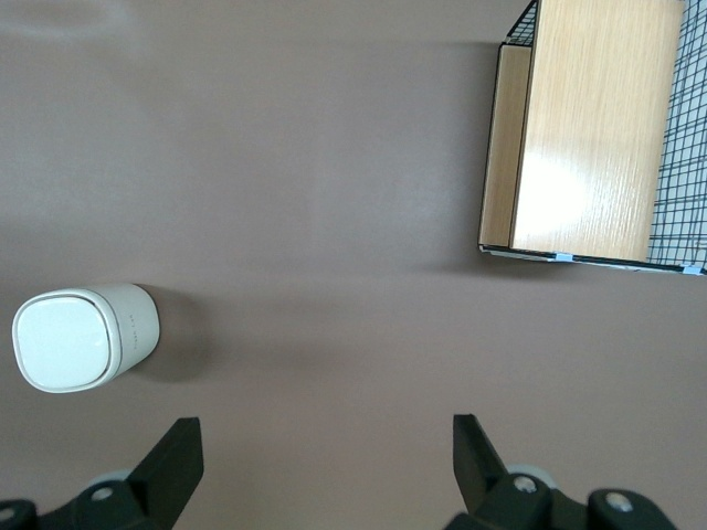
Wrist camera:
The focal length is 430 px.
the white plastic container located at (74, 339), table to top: 0.132 meters
